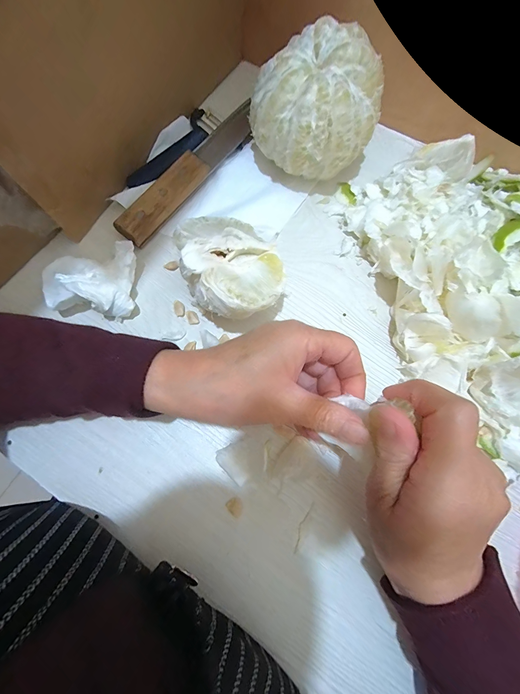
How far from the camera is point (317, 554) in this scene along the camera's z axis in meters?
0.220

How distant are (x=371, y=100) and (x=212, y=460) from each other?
13.25 inches

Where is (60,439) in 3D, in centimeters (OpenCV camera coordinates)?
(-16.7, 7.7, 23.9)

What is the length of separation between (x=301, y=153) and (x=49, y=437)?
32.8 centimetres

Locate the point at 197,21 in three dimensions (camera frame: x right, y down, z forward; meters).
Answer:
(-0.061, -0.313, 0.276)

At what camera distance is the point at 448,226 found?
9.69 inches

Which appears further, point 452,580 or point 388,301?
point 388,301

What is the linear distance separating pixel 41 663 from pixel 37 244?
294 millimetres

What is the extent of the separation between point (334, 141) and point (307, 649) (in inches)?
15.59

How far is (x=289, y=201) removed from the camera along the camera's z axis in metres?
0.299

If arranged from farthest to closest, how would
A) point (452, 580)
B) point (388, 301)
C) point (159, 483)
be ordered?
point (388, 301) > point (159, 483) > point (452, 580)

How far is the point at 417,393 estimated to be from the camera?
0.145 meters

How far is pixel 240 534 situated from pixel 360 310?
0.712ft

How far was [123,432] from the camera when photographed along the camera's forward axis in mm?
240

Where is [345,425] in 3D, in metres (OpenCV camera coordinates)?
(0.051, 0.046, 0.170)

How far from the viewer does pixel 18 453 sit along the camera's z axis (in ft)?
0.771

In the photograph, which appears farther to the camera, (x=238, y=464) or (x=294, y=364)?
(x=238, y=464)

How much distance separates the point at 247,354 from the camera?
16.9 centimetres

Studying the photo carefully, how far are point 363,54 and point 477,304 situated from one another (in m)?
0.222

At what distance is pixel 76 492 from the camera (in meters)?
0.229

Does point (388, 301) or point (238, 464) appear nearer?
point (238, 464)

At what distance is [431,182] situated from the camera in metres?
0.262

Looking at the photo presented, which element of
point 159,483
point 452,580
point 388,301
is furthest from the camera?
point 388,301
